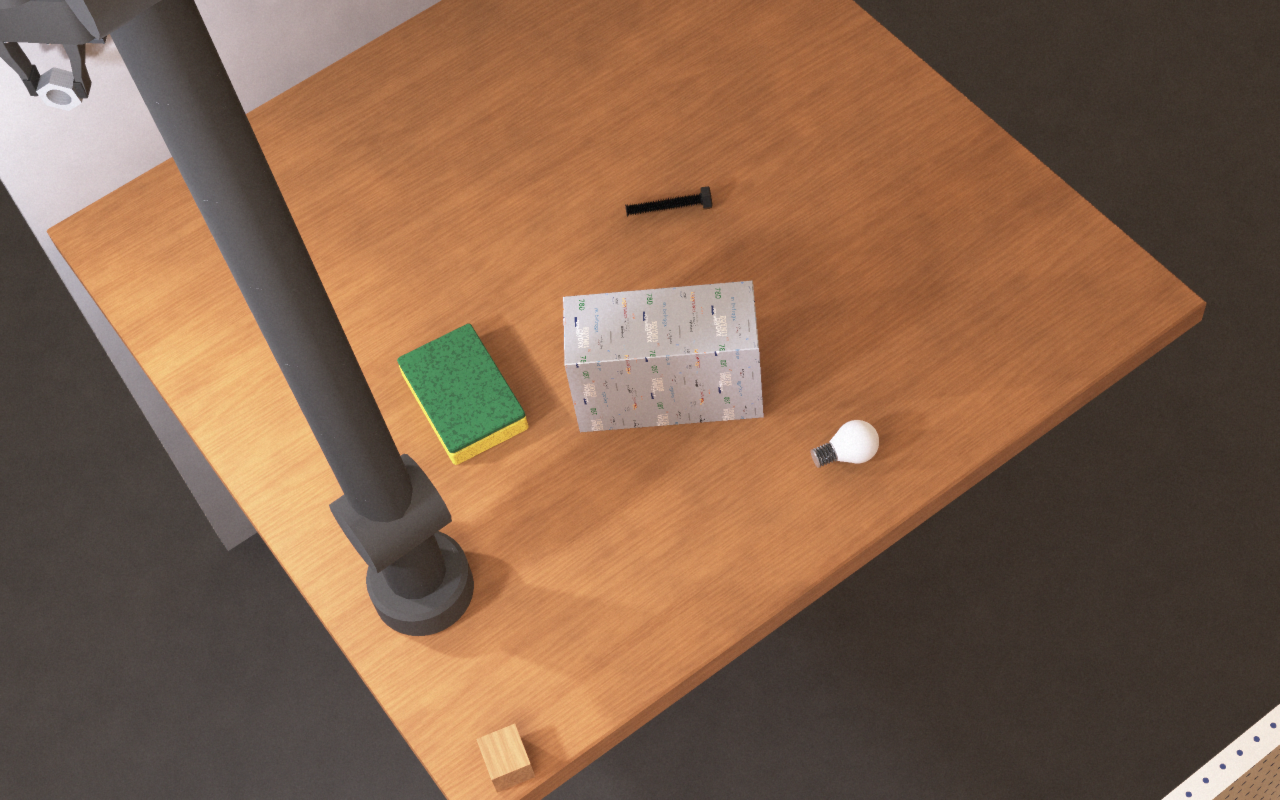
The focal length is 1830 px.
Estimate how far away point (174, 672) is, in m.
2.15
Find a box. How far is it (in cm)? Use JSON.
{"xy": [663, 356], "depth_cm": 143.9}
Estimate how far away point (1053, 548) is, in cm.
213.5
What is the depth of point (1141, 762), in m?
1.99
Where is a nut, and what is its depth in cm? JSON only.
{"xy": [58, 89], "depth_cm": 150.6}
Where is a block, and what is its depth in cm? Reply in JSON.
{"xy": [505, 758], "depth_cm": 135.4}
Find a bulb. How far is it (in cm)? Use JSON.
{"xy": [848, 445], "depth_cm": 146.6}
